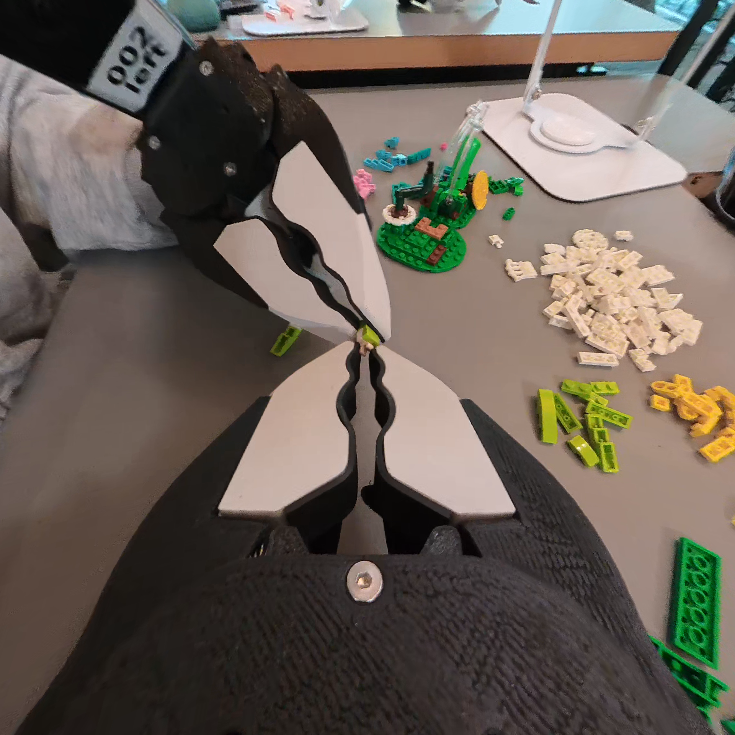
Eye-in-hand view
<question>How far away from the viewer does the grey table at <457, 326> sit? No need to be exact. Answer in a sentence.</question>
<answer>Seen from the camera, the grey table at <457, 326> lies at a depth of 23 centimetres.</answer>
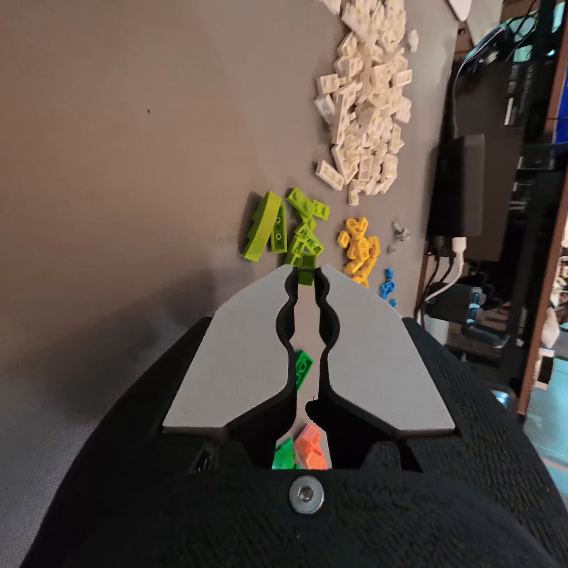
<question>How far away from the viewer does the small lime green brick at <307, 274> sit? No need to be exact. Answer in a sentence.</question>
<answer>Seen from the camera, the small lime green brick at <307, 274> lies at a depth of 14 centimetres.</answer>
